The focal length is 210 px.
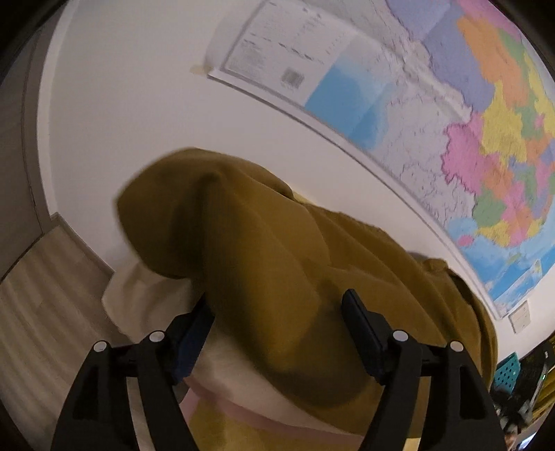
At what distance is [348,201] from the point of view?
33.1 cm

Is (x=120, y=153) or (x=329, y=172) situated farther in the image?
(x=120, y=153)

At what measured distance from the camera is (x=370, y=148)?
277 millimetres

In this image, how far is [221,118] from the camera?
0.312m

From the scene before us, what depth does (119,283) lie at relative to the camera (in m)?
0.154

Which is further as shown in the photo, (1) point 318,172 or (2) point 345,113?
(1) point 318,172

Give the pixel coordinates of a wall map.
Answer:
[451, 115]

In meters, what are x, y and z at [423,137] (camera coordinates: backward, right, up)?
(-0.238, 0.213, 0.147)

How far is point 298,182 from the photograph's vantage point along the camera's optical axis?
33.7 centimetres

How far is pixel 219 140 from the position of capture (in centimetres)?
33.4

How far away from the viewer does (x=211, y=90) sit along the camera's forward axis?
0.287m

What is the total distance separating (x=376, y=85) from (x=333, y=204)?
20.6 cm

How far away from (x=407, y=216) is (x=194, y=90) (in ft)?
1.403

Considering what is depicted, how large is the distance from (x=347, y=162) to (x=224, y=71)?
0.252 meters

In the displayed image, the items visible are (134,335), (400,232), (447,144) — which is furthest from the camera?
(400,232)

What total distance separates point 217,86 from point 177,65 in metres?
0.109

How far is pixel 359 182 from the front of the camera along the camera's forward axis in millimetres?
310

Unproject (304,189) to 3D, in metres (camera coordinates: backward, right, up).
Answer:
(-0.341, 0.041, 0.077)

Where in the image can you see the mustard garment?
(277,271)
